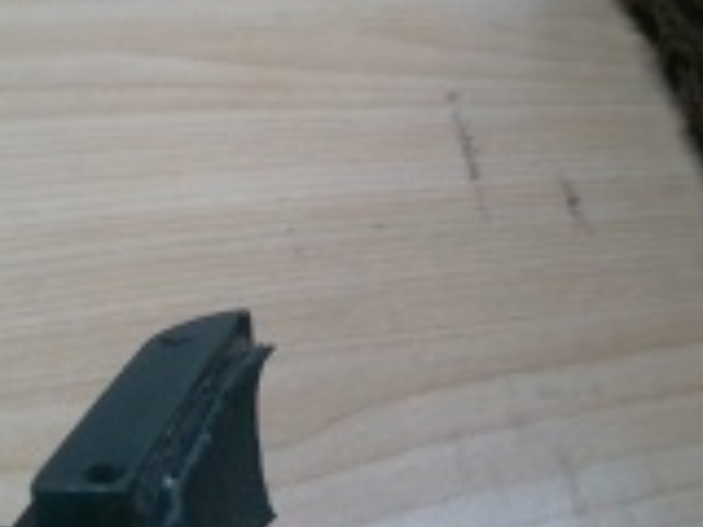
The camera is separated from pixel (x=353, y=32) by two hundred fifty-one millimetres.
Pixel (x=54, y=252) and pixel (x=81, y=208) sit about thirteen millimetres from each other.
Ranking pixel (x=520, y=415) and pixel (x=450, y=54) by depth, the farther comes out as pixel (x=450, y=54).
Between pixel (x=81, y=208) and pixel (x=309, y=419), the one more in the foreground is pixel (x=309, y=419).
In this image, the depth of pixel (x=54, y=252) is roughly two hundred three millimetres.
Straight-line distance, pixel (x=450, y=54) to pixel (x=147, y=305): one hundred five millimetres.
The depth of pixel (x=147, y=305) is one hundred ninety-five millimetres.
